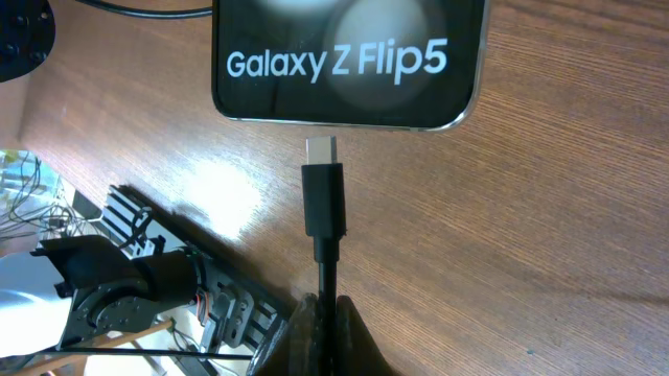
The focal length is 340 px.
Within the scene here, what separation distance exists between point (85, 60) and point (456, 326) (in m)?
0.664

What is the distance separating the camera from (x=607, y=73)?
0.237 meters

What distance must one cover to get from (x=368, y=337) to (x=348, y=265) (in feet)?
0.878

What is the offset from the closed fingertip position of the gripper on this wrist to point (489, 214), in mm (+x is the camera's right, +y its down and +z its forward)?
(128, -13, 178)

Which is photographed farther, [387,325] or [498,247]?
[387,325]

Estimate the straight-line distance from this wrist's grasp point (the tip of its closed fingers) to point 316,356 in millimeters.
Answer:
32

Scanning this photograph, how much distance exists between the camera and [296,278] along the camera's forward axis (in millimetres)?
360

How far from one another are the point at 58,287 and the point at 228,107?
10.22 inches

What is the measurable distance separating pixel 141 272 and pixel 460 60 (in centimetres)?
36.0

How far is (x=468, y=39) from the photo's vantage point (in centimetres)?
6.7

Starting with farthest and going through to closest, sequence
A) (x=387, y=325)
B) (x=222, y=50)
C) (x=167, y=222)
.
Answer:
1. (x=167, y=222)
2. (x=387, y=325)
3. (x=222, y=50)

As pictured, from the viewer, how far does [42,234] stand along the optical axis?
207.6 centimetres

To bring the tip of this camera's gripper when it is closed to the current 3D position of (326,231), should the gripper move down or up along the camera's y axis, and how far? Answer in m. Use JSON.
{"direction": "up", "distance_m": 0.023}

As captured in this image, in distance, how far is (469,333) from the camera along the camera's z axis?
280mm

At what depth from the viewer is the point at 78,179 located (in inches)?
22.12

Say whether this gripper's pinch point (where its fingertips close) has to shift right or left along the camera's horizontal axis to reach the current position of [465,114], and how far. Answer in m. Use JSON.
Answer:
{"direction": "right", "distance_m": 0.028}

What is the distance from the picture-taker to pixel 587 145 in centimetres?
24.3

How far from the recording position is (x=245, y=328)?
1.154 ft

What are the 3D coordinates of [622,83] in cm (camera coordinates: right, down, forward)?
(20.2, -7.2, 23.4)

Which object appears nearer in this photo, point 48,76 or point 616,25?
point 616,25

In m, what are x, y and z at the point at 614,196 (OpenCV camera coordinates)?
(0.198, 0.007, 0.236)

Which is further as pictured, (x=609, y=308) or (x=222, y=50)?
(x=609, y=308)

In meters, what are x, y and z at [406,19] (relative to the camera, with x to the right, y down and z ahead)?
(0.016, -0.035, 0.071)

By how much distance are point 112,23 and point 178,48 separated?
166 mm

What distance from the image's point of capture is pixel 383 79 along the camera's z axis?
0.245ft

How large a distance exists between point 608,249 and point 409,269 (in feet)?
0.479

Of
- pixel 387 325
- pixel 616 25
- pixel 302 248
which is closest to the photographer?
pixel 616 25
